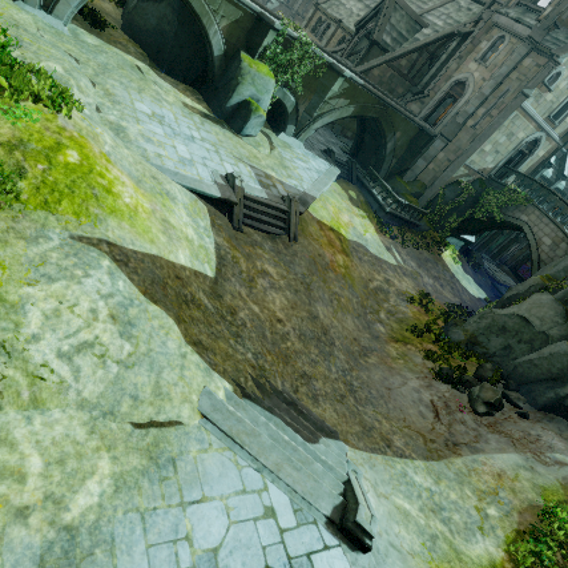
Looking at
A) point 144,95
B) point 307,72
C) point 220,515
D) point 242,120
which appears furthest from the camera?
point 307,72

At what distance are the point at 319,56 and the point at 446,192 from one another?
45.7 ft

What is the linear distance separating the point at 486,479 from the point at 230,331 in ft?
28.4

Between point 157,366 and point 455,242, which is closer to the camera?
point 157,366

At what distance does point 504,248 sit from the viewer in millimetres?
44150

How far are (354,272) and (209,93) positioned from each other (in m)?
11.9

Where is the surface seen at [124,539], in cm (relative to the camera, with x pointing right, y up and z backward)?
(-229, -363, -594)

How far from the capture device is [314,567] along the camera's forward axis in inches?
295

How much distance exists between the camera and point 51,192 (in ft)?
28.3

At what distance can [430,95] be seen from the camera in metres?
32.7

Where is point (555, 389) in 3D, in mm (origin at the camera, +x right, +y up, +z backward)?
(9562, -3727, -15989)

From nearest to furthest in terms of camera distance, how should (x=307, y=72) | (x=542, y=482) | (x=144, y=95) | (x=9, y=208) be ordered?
(x=9, y=208) → (x=542, y=482) → (x=144, y=95) → (x=307, y=72)

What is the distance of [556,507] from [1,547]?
43.5ft

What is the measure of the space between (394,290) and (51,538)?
19.9 meters

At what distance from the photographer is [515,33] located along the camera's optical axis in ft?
94.5

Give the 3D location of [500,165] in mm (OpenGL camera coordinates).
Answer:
(15605, 8620, -32190)

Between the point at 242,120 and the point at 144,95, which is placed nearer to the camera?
the point at 144,95

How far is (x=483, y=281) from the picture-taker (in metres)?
37.7

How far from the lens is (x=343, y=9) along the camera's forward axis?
4009 cm

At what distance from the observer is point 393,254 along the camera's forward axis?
2699 centimetres

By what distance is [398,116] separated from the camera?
93.5 ft

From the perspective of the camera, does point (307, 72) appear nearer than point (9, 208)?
No

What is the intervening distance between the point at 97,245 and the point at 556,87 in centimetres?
3166
